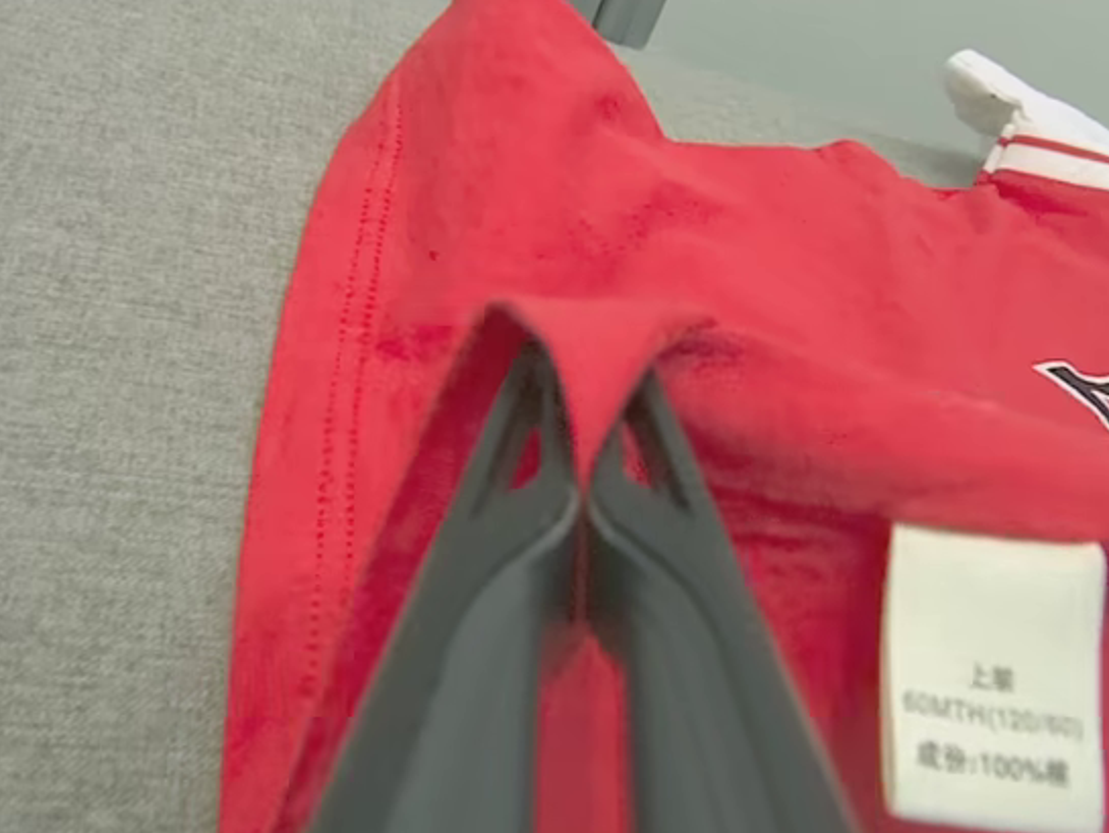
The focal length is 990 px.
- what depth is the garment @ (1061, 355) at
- 288 millimeters.
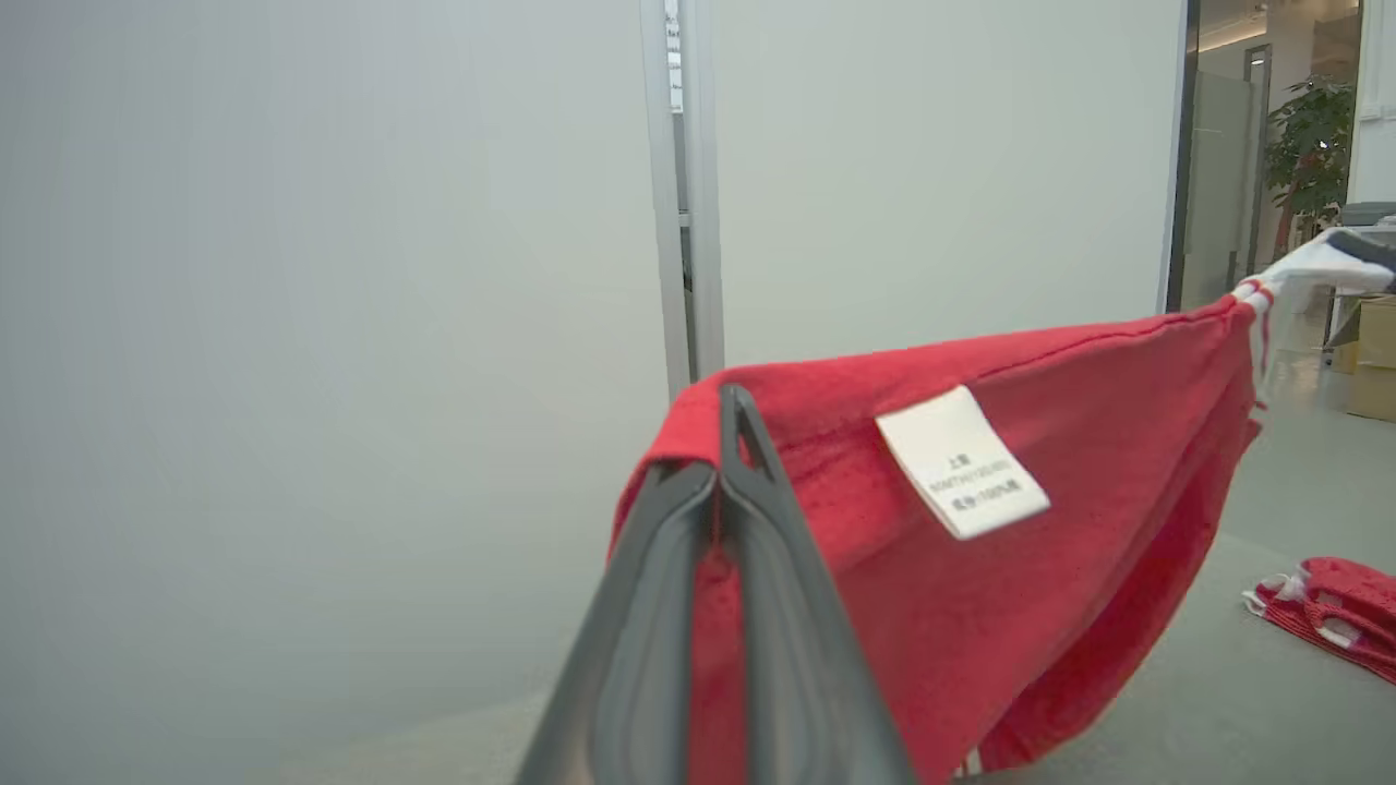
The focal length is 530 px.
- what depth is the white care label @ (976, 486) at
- 113 millimeters.
